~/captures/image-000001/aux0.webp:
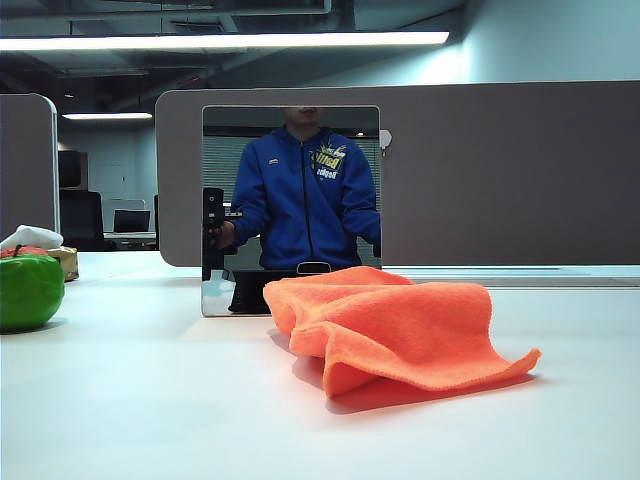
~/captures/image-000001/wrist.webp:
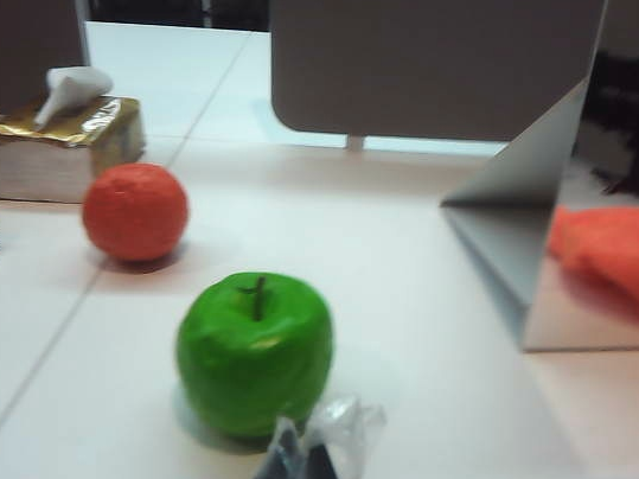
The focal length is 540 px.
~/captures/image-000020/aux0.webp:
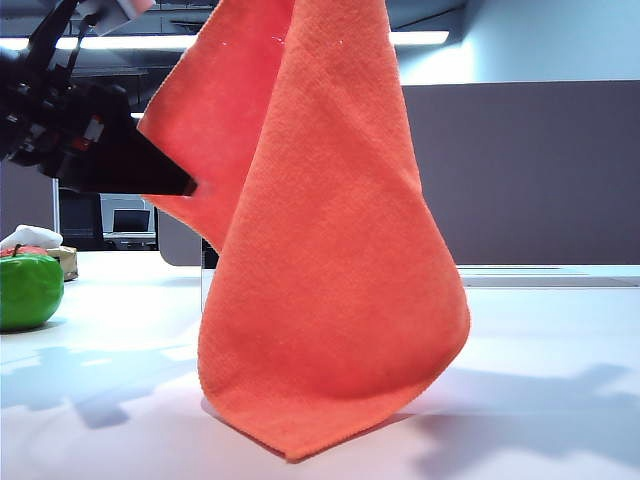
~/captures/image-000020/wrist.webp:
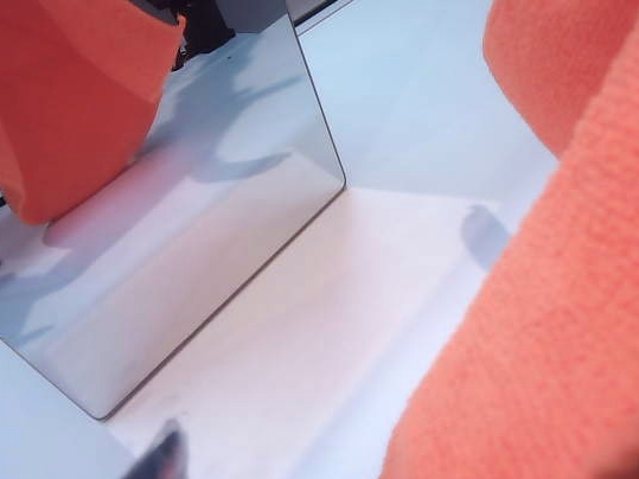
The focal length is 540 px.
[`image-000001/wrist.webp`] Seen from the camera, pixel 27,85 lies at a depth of 0.614 m.
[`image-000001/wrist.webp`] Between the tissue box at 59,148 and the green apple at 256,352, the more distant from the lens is the tissue box.
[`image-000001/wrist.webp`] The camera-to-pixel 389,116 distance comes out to 0.623 m.
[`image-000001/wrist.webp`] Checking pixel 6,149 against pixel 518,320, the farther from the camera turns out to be pixel 6,149.
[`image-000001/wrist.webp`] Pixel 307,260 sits 0.435 m from the camera.
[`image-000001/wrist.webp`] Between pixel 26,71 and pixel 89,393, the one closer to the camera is pixel 89,393.
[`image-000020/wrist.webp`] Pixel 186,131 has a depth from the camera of 0.250 m.
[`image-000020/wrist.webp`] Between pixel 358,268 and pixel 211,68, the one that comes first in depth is pixel 211,68.
